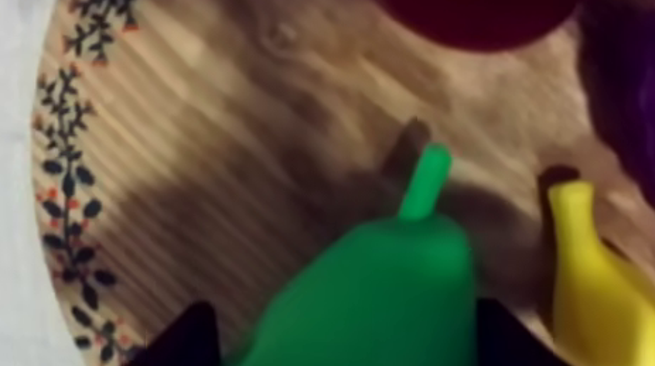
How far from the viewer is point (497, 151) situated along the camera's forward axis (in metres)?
0.139

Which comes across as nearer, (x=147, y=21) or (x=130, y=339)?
(x=147, y=21)

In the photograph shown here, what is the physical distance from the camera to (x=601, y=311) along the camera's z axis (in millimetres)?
122

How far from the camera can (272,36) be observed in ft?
0.453

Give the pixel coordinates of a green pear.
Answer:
(357, 356)

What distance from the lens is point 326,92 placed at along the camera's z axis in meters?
0.141

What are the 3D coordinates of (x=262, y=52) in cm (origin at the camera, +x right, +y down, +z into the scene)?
(-1.7, -3.4, 14.0)

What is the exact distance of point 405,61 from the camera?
0.448ft

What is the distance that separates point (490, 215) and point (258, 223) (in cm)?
6.3

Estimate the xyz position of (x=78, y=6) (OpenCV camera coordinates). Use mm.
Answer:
(-71, -50, 139)

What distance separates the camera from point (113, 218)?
0.154 m

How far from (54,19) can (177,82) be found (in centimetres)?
4.4

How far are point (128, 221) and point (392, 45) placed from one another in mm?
89

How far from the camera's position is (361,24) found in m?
0.135

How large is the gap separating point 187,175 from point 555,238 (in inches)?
4.06

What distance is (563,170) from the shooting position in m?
0.138

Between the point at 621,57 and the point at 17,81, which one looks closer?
the point at 621,57

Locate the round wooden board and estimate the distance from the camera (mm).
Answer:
[200, 143], 147 mm
